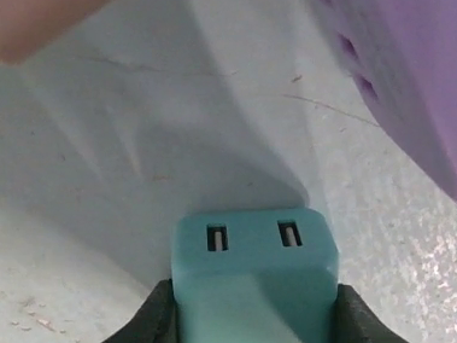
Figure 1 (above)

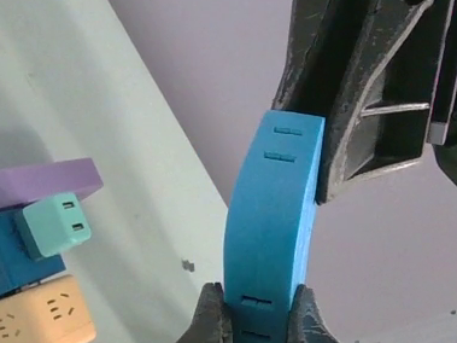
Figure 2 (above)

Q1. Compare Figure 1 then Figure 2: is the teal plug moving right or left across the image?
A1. Left

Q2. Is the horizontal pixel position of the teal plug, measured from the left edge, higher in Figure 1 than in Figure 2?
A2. Yes

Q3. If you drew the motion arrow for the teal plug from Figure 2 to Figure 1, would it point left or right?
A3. Right

